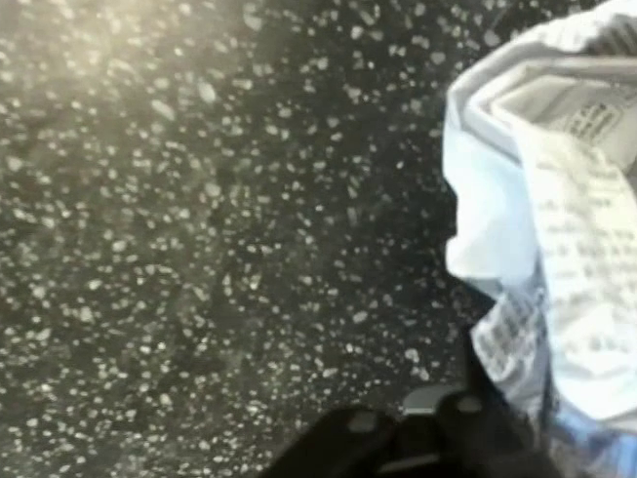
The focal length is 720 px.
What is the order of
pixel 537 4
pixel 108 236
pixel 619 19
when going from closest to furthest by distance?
pixel 619 19 < pixel 537 4 < pixel 108 236

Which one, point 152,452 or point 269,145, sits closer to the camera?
point 269,145

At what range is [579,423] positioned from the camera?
11.9 cm

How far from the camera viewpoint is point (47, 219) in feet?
0.556

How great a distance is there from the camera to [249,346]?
18.3 cm

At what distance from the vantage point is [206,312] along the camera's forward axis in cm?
17.9

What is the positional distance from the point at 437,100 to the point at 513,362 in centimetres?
5.9

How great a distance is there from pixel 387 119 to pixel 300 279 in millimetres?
44

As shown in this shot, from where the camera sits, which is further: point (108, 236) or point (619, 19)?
point (108, 236)

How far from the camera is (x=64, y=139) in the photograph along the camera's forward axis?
0.161 m

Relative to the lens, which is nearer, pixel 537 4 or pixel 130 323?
pixel 537 4

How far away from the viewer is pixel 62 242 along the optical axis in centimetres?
17.2

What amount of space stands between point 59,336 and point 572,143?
128mm

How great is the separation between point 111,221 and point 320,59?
5.9 cm

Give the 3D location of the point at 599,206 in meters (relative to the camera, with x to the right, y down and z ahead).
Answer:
(0.048, -0.006, 0.118)

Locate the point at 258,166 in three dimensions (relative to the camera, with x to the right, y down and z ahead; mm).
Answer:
(-12, -16, 162)

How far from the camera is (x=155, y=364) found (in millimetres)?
186

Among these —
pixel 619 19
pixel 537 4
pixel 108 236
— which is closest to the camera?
pixel 619 19

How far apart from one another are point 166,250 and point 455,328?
7.2 cm

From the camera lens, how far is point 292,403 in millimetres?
191

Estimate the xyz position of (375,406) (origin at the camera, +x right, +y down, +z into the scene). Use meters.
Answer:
(0.015, 0.045, 0.191)

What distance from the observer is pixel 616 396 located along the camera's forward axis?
0.111 metres

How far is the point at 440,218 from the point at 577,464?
65 millimetres
